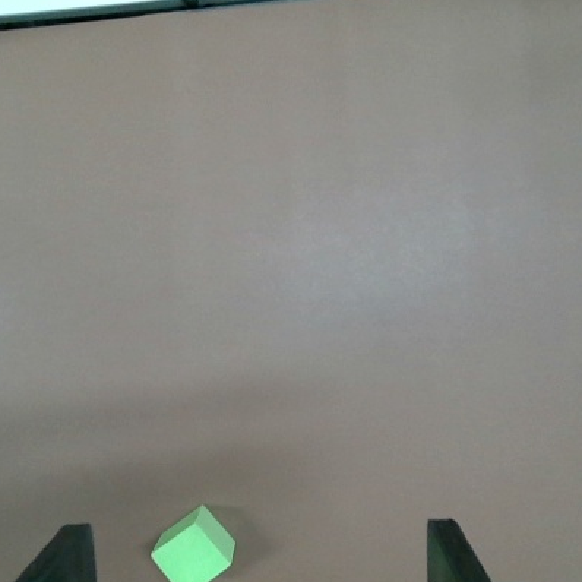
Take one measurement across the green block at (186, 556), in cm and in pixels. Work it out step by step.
Real size: about 8.0 cm
Edge pixels: (164, 575), (224, 527)
Apparent size = sqrt((224 - 164)^2 + (575 - 527)^2) = 77 px
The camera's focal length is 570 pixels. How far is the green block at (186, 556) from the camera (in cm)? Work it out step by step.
Distance from the camera = focal length * real size / apparent size = 570 * 8.0 / 77 = 59.2 cm
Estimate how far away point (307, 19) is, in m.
0.64
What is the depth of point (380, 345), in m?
0.65
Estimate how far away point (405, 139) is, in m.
0.64
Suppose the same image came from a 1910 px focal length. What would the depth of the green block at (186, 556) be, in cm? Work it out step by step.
Distance from the camera = focal length * real size / apparent size = 1910 * 8.0 / 77 = 198.4 cm
